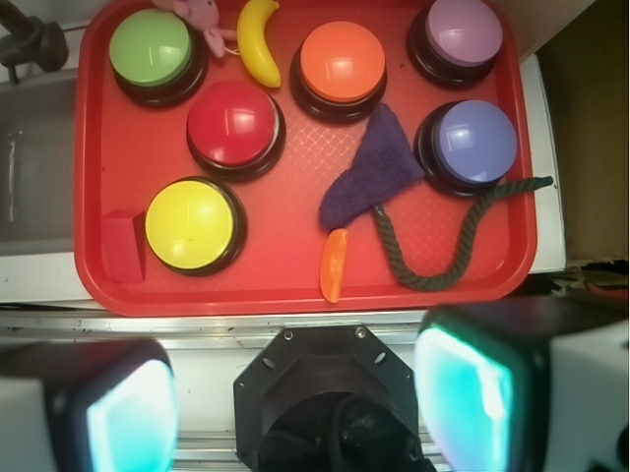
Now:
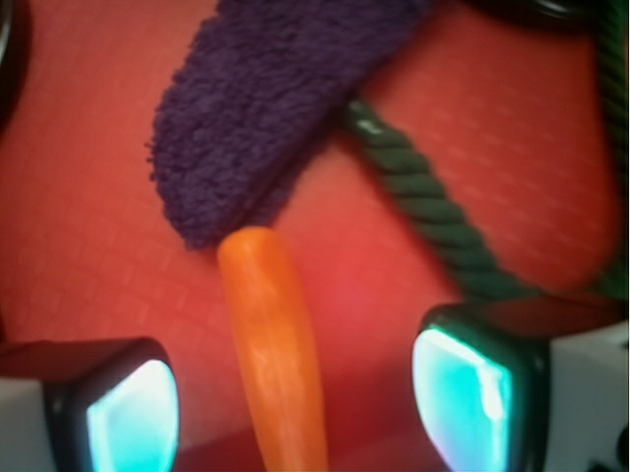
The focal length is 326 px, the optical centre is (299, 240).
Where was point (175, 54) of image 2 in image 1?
[331, 169]
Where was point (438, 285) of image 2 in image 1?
[385, 264]
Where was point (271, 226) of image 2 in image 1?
[342, 230]
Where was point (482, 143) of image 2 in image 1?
[413, 227]
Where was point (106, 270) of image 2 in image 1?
[290, 226]
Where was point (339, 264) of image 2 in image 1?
[358, 247]
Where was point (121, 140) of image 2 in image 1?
[307, 189]
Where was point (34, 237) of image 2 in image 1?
[270, 209]
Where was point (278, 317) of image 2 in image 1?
[342, 252]
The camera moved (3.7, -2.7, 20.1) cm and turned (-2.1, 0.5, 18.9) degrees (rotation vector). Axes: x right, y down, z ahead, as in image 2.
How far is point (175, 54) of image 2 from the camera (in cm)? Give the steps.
Same point in image 1: (331, 169)
Lens distortion: too large to triangulate
Depth ≈ 8.8 cm
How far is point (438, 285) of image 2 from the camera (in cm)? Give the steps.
Same point in image 1: (385, 264)
Lens distortion: small
With the camera's turn undone = (385, 264) rotated by (2.1, -0.5, -18.9) degrees = (383, 224)
Parallax in y = 224 - 285 = -61 px
Pixels from centre = 224 - 240 = -16 px
Depth = (focal length * move down - pixels from centre * move ahead) / parallax = (326 * (-2.7) - (-16) * 20.1) / (-61) = (-880.2 - (-321.6)) / (-61) = -558.6 / (-61) = 9.2 cm
